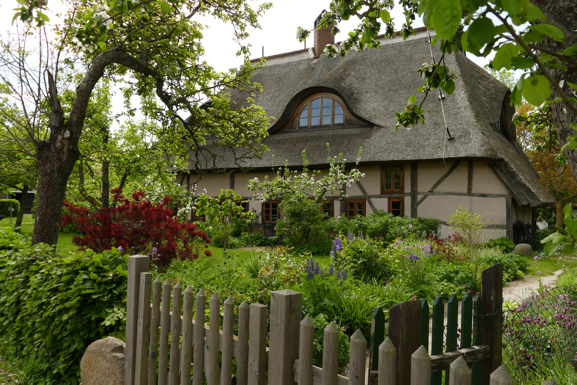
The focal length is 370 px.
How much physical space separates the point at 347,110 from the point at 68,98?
9.25 meters

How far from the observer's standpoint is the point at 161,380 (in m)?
2.27

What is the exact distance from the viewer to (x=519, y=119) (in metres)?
4.74

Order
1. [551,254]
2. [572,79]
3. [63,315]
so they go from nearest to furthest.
[551,254] → [572,79] → [63,315]

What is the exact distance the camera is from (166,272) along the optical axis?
6297mm

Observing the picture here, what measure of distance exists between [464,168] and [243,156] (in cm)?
735

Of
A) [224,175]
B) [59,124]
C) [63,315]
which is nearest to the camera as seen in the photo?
[63,315]

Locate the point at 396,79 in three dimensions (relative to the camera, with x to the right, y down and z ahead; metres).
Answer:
(4.32, -4.49, 14.73)

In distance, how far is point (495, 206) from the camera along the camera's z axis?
11000 mm

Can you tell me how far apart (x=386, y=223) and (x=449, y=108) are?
16.7 ft

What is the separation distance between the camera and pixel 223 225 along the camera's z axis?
26.7 feet

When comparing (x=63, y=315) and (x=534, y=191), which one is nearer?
(x=63, y=315)

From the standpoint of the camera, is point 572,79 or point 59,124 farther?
point 59,124

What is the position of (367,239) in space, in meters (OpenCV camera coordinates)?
(1.38, 0.83, 6.47)

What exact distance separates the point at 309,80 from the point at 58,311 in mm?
15260

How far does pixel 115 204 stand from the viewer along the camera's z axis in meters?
9.54

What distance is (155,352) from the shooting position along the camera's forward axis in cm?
238

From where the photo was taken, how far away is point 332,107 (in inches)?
567

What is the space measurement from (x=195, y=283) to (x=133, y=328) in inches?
75.9

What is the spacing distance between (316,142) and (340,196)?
7.71 feet

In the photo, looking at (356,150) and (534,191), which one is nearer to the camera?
(534,191)

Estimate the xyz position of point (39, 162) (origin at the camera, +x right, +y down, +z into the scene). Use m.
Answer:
(-3.35, -0.41, 4.98)

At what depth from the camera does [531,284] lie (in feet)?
22.7
